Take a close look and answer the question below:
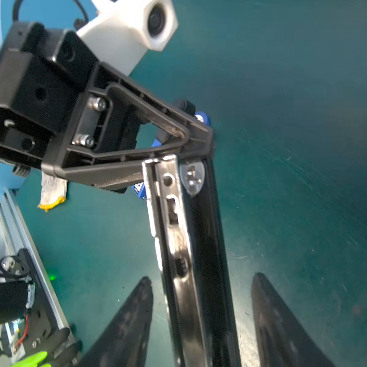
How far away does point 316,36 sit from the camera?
0.246 meters

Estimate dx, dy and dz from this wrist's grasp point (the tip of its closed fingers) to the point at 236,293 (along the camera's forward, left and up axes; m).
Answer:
(0.138, -0.055, -0.071)

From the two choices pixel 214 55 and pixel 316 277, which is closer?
pixel 316 277

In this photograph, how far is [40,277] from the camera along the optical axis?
42.7 centimetres

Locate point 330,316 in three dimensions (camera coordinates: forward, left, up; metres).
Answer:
(0.188, -0.136, -0.114)

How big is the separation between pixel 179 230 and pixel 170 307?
3.2 centimetres

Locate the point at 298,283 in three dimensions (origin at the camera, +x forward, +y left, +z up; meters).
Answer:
(0.206, -0.116, -0.093)

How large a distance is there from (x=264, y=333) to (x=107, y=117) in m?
0.119

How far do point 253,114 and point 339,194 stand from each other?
5.43 inches

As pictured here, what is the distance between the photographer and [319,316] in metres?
0.192

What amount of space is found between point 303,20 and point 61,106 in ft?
1.070

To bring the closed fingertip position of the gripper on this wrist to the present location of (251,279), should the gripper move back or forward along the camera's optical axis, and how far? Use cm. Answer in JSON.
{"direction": "forward", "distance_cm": 13.3}

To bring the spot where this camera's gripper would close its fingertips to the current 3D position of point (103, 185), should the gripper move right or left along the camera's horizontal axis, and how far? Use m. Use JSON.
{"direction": "left", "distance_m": 0.053}

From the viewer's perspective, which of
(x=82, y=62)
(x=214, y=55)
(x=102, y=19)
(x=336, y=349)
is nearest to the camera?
(x=82, y=62)

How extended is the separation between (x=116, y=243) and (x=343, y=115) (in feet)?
1.165

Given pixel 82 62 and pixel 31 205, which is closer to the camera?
pixel 82 62

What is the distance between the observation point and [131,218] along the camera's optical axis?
0.344 meters

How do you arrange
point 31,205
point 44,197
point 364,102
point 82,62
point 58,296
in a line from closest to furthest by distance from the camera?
point 82,62 < point 364,102 < point 58,296 < point 44,197 < point 31,205

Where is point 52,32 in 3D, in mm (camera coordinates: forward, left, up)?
(101, 64, 70)

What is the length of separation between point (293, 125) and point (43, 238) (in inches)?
20.13

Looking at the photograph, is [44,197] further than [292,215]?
Yes

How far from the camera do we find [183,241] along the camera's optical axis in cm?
9.0

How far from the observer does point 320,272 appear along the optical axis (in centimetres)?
19.8

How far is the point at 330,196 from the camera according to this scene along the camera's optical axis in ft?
0.674

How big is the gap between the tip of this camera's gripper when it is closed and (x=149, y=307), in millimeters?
22

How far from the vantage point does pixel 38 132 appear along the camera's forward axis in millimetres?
110

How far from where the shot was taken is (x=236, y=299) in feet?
0.768
